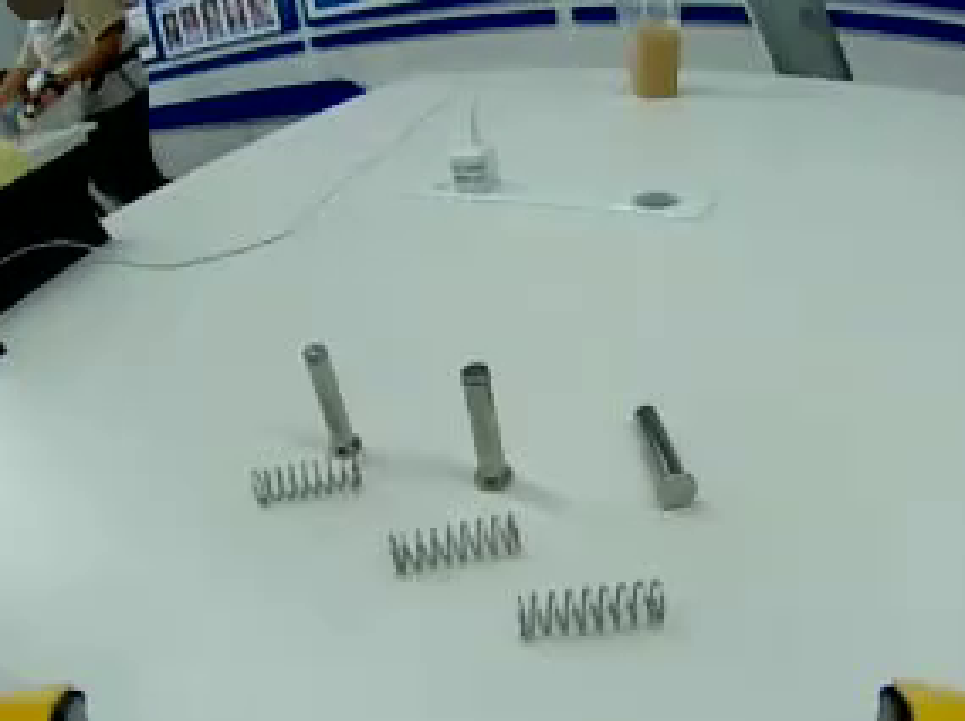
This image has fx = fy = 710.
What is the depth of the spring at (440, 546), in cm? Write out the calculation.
Real span ≈ 5.3 cm
Opposite edges: (390, 556), (520, 531)
Span in pixels = √((520 - 390)² + (556 - 531)²) = 132 px
Depth = focal length × real span / span in pixels = 710 × 5.3 / 132 = 28.5 cm
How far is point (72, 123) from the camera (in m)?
2.11
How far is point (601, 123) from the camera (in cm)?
81.0
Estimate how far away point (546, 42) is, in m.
2.33
